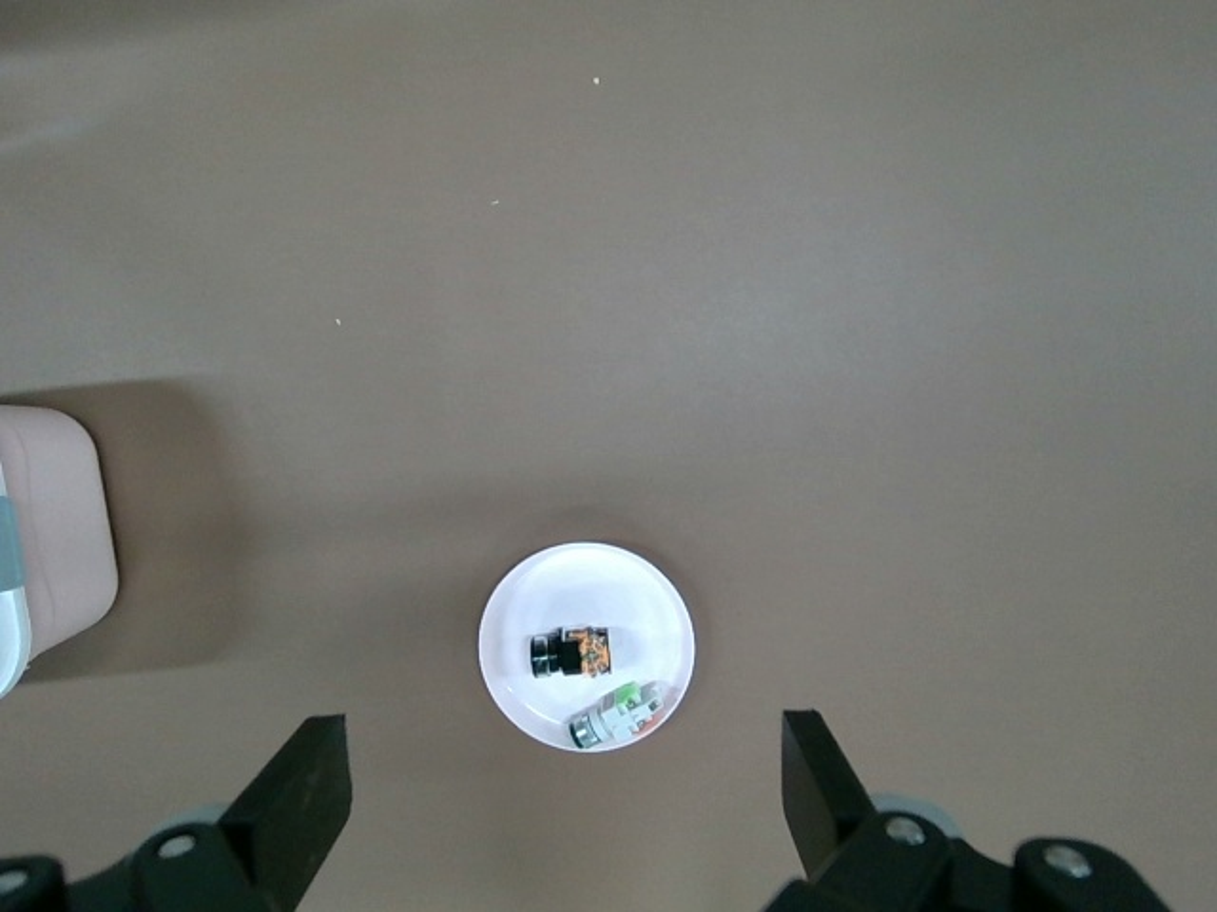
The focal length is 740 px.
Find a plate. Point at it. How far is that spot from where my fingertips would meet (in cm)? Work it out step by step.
Where the fingertips would meet: at (564, 726), depth ≈ 16.4 cm
Plate: at (550, 589), depth ≈ 63.7 cm
Ahead = object depth - fingertip depth = 63.7 - 16.4 = 47.3 cm
Right of the fingertips ≈ -4.3 cm
Down from the fingertips ≈ 5.4 cm
Straight-line distance = √(ahead² + right² + down²) = √(47.3² + (-4.3)² + 5.4²) = 47.8 cm
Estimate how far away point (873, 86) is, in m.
0.59
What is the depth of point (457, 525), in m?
0.64
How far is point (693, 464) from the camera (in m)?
0.63
